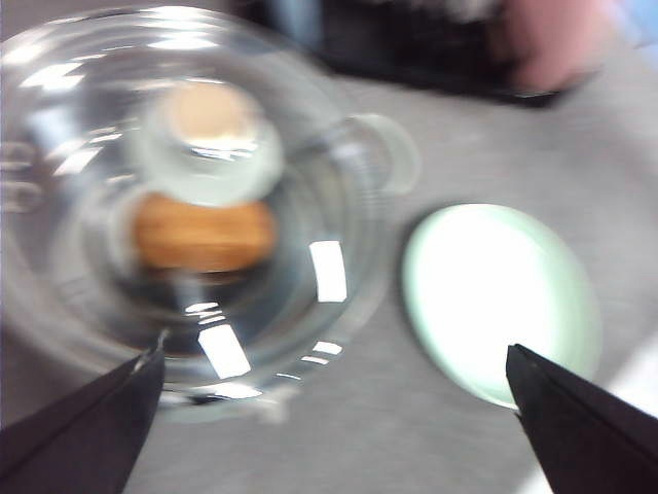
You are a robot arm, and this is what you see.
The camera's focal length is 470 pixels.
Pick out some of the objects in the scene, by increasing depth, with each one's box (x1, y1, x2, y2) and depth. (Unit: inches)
- clear glass bowl: [2, 7, 416, 404]; 11.3 in
- light green plate: [402, 204, 600, 408]; 19.0 in

